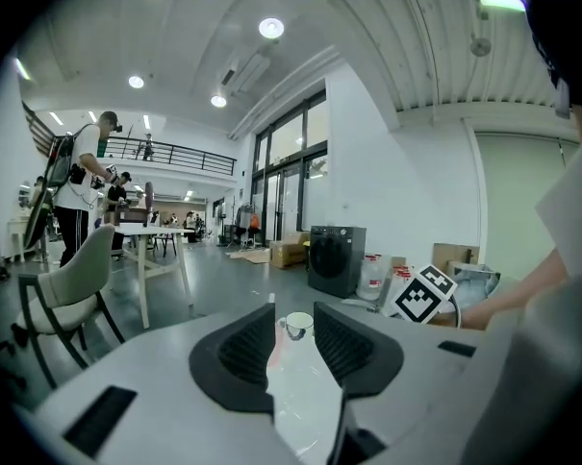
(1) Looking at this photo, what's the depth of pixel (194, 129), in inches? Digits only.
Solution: 181.3
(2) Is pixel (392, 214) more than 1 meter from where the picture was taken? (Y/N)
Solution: Y
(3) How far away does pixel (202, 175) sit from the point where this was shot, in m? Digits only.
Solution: 4.997
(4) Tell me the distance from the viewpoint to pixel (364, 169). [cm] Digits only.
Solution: 222.2
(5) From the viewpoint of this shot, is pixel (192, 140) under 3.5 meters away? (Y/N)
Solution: N
